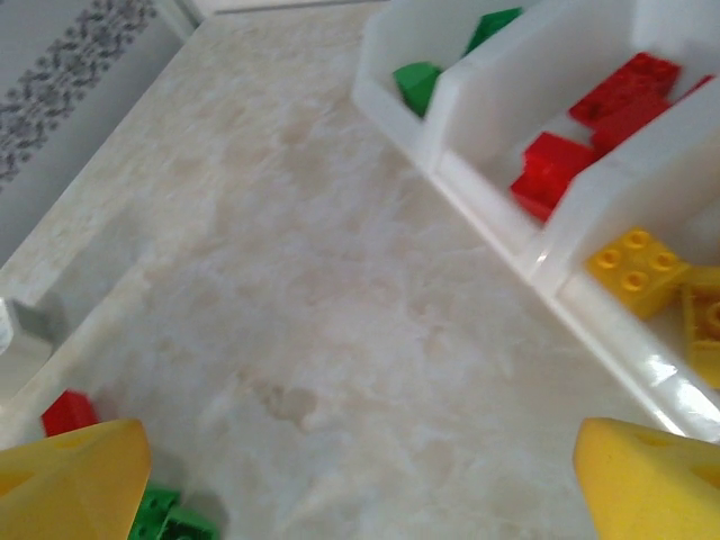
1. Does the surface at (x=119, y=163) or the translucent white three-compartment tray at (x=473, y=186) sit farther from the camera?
Comparing the surface at (x=119, y=163) with the translucent white three-compartment tray at (x=473, y=186), the object at greater depth is the surface at (x=119, y=163).
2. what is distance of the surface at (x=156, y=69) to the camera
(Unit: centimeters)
In this image, the depth of the surface at (x=156, y=69) is roughly 72.6 cm.
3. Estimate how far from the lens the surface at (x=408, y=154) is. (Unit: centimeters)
In camera coordinates, the surface at (x=408, y=154) has a depth of 33.1 cm.
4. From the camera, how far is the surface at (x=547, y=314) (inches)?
The z-distance from the camera to the surface at (x=547, y=314) is 10.4 in.
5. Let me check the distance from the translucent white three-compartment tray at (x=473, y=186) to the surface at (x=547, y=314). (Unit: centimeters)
The Euclidean distance from the translucent white three-compartment tray at (x=473, y=186) to the surface at (x=547, y=314) measures 9.0 cm.
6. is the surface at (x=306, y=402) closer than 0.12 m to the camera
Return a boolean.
false
